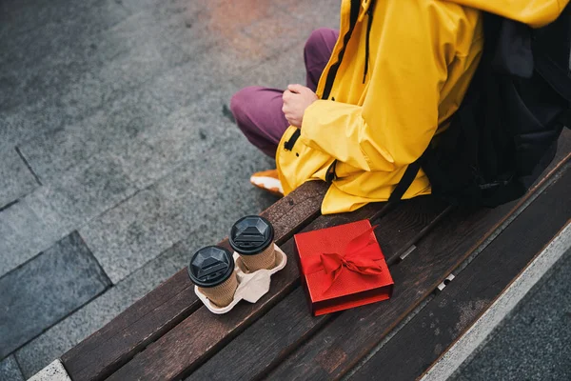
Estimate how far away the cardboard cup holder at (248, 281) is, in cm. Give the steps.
Edges: (207, 308), (280, 248)
Real size ≈ 29.2 cm
Apparent size = sqrt((280 - 207)^2 + (308 - 248)^2) = 94 px
Focal length ≈ 440 px
Depth = focal length * real size / apparent size = 440 * 29.2 / 94 = 136.7 cm
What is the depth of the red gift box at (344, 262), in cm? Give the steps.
Edges: (302, 276), (384, 256)
Real size ≈ 25.6 cm
Apparent size = sqrt((384 - 302)^2 + (276 - 256)^2) = 84 px
Depth = focal length * real size / apparent size = 440 * 25.6 / 84 = 134.1 cm
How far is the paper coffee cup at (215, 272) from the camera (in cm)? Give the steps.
Edges: (215, 245), (216, 306)
Real size ≈ 17.1 cm
Apparent size = sqrt((216 - 215)^2 + (306 - 245)^2) = 61 px
Depth = focal length * real size / apparent size = 440 * 17.1 / 61 = 123.3 cm
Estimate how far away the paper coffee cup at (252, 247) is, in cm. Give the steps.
Edges: (252, 215), (252, 272)
Real size ≈ 16.8 cm
Apparent size = 272 - 215 = 57 px
Depth = focal length * real size / apparent size = 440 * 16.8 / 57 = 129.7 cm
